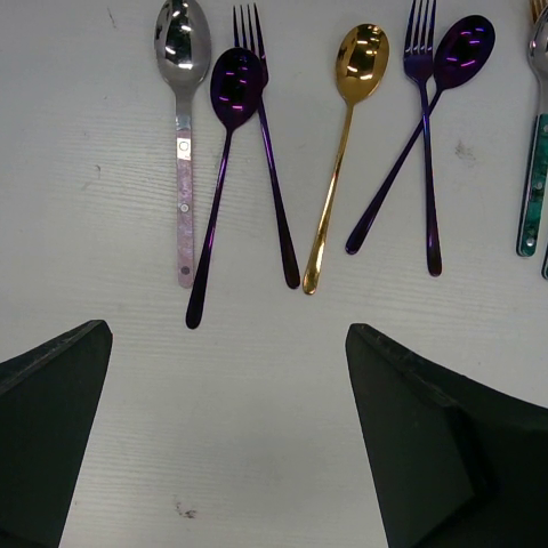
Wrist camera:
Splitting the image with a vertical line between the purple spoon near (468, 42) and the gold spoon near (361, 62), is the purple spoon near (468, 42) in the left or right part? right
If I push the purple spoon near (468, 42) from its left side, will it move toward the centre or away from the centre of the photo? away from the centre
To bring the gold spoon near (361, 62) to the middle of the view, should the image content be dragged right or left? left
